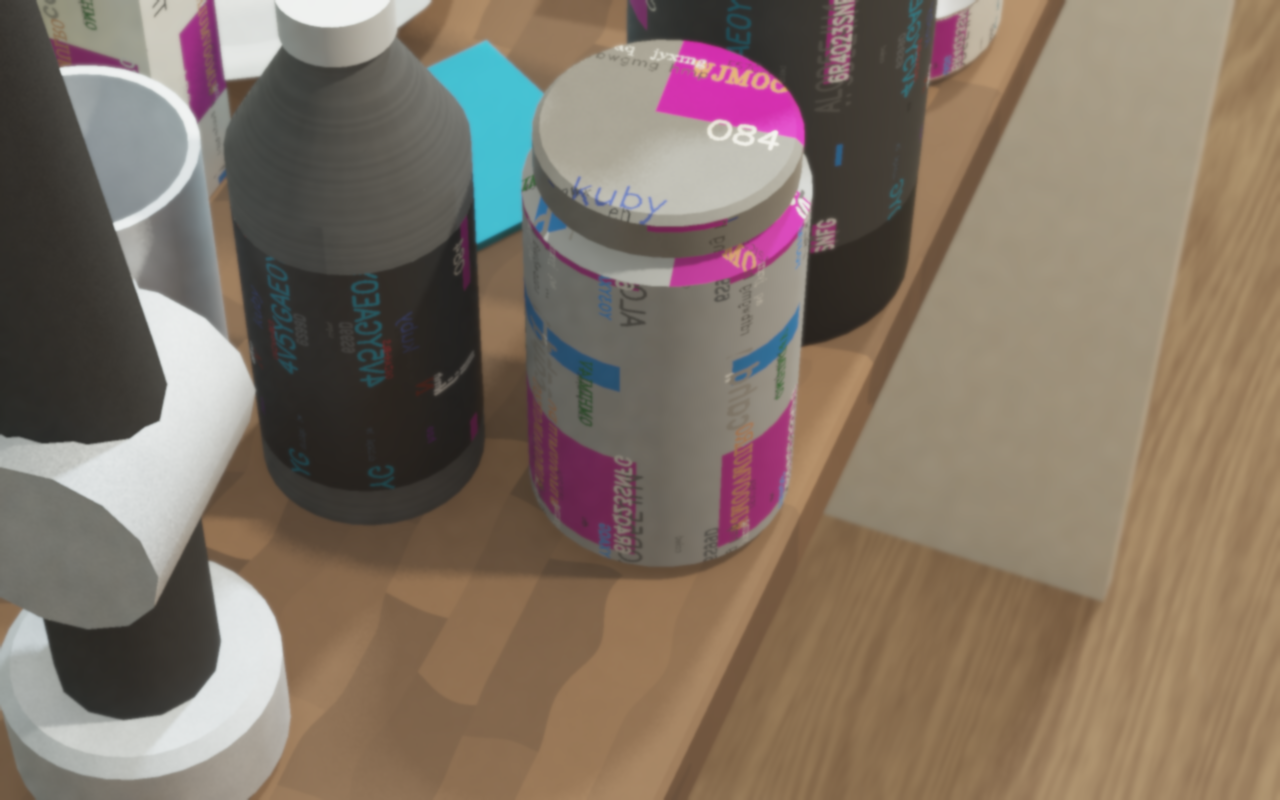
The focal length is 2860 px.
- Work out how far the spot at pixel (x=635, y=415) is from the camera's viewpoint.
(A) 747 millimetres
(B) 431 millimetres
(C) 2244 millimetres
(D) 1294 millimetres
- (A) 747 millimetres
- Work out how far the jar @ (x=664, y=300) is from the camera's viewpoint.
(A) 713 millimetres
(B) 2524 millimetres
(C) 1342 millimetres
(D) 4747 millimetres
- (A) 713 millimetres
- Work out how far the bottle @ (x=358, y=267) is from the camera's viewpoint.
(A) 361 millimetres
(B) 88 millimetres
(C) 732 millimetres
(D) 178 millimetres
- (C) 732 millimetres
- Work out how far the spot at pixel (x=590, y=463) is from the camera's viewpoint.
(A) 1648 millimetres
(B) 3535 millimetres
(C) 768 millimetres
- (C) 768 millimetres
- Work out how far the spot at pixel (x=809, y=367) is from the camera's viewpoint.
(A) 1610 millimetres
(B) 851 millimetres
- (B) 851 millimetres
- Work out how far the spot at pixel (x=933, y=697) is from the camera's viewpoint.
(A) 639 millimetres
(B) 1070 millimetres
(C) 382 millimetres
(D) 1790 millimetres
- (D) 1790 millimetres
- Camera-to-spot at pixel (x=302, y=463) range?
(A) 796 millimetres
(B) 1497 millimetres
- (A) 796 millimetres
